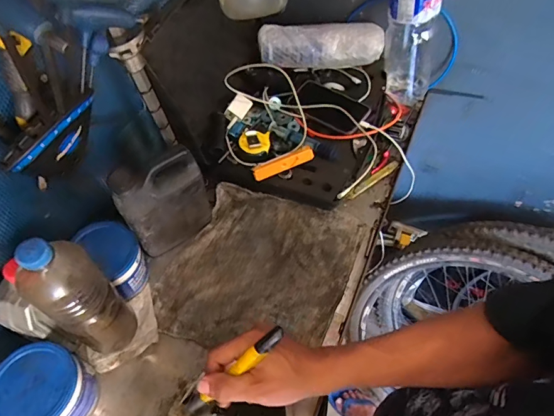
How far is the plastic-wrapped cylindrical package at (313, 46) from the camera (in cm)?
79.0
